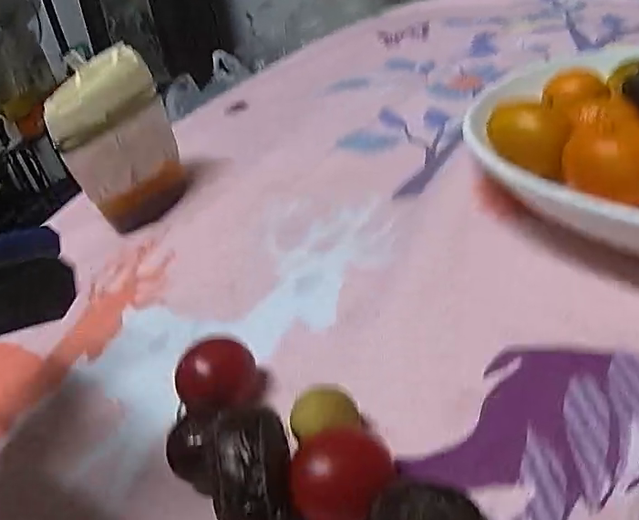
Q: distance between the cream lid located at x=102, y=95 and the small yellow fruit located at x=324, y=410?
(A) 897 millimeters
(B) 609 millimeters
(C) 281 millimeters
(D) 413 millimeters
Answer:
(C)
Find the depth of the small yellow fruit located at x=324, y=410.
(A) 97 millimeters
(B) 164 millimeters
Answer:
(B)
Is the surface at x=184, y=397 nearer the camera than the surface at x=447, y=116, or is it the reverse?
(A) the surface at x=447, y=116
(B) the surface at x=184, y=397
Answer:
(B)
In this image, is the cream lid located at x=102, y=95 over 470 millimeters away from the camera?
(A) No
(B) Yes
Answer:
(A)
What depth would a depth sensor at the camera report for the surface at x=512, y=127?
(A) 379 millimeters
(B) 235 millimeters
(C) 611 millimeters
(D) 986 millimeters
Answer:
(B)
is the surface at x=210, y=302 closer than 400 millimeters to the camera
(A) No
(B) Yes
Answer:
(B)
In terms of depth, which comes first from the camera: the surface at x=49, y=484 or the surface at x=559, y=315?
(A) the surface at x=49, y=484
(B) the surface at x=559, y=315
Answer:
(B)
